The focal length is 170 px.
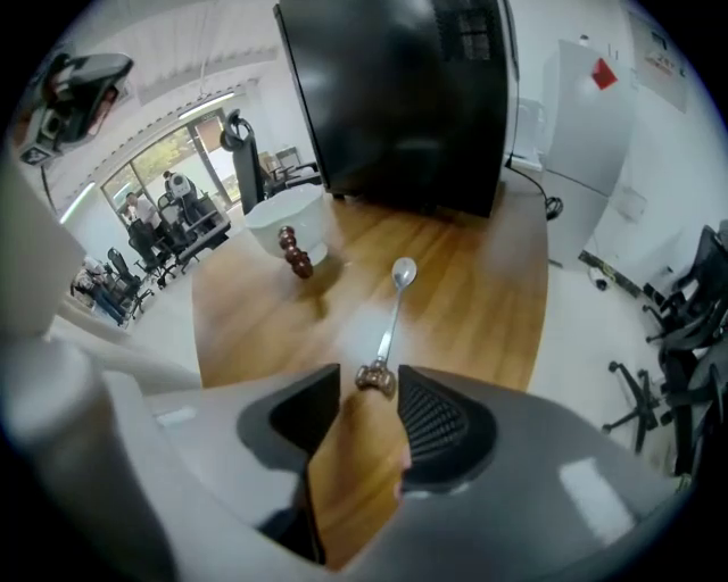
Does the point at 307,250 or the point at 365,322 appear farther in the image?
the point at 307,250

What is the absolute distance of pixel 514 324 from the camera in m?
0.121

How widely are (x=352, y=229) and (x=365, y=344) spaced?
0.196 meters

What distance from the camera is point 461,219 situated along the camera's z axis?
0.240 m

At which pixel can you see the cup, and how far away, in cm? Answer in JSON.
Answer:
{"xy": [286, 222], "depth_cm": 15.5}

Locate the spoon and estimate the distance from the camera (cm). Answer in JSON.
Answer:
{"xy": [404, 272], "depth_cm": 18.1}

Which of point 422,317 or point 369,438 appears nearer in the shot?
point 369,438

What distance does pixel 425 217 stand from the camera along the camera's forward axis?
0.259 metres

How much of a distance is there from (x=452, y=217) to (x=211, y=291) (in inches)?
16.76

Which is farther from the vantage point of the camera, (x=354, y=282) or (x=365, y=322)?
(x=354, y=282)

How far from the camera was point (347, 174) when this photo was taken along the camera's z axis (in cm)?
31.2

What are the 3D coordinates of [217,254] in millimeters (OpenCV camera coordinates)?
(-355, -73, 332)

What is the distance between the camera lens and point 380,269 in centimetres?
19.6

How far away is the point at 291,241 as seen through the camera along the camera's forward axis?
0.147 meters

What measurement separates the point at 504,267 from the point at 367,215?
0.746 feet

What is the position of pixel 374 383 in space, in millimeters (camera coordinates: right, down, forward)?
(6, 71, 112)

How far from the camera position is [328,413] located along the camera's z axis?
84mm

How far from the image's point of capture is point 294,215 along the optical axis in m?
0.156

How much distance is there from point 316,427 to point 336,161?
0.404 m
